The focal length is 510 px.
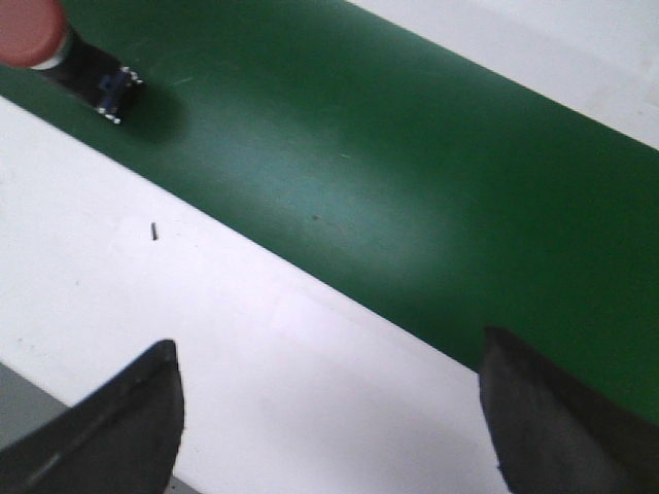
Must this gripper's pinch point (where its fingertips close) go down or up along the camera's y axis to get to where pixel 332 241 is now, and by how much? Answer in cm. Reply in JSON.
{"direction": "up", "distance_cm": 2.8}

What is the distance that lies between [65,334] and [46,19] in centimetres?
23.6

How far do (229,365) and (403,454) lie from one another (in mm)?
128

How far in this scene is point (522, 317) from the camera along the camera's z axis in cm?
26.5

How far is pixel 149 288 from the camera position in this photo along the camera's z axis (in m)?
0.36

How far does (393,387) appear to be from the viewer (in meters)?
0.33

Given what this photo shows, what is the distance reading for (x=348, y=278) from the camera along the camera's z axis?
27.6 centimetres

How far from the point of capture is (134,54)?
307 millimetres

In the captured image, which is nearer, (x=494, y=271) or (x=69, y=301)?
(x=494, y=271)

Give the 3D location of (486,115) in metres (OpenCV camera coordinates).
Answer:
(0.088, -0.065, 0.279)

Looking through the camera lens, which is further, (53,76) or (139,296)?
(139,296)

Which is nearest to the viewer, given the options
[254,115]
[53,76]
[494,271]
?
[53,76]

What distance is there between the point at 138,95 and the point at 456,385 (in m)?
0.27

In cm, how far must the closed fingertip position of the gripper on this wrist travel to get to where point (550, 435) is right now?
4.7

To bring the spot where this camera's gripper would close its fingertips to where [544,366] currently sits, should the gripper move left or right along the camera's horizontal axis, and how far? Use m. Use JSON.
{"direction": "right", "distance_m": 0.037}

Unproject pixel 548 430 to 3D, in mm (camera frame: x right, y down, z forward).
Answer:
(37, 32, 85)

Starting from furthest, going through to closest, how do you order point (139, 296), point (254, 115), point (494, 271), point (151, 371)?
point (139, 296) > point (254, 115) > point (494, 271) > point (151, 371)

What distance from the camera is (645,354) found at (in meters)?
0.26

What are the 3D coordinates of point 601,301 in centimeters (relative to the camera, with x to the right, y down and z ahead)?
(14.1, 3.4, 26.2)

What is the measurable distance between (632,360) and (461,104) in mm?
159

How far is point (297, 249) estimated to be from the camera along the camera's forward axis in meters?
0.28

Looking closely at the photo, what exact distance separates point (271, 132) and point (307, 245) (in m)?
0.07

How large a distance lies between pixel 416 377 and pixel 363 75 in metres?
0.19

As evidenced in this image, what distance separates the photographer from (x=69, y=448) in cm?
7.2

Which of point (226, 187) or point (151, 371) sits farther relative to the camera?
point (226, 187)

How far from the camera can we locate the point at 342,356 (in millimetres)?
339

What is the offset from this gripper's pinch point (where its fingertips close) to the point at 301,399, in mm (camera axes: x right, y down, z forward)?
(-20, 78, 222)
